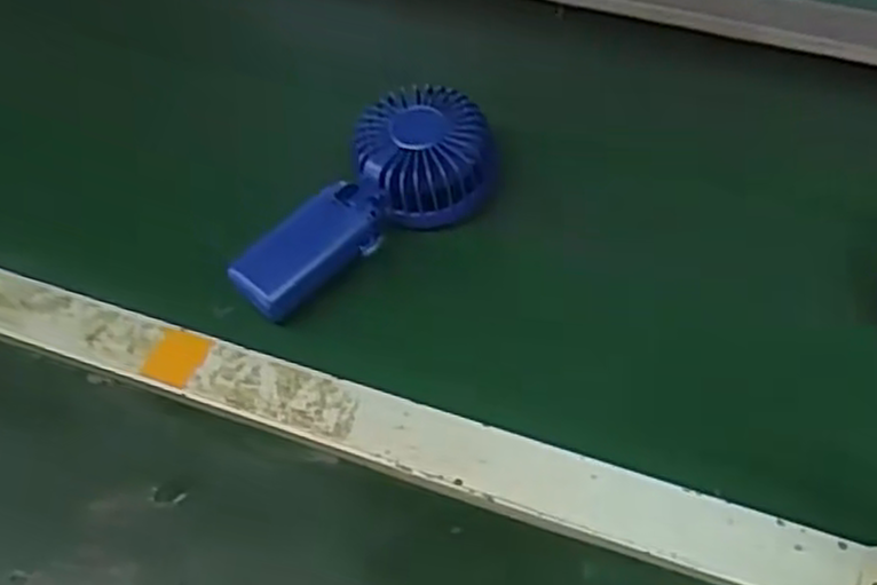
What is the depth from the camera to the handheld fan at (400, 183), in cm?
53.9
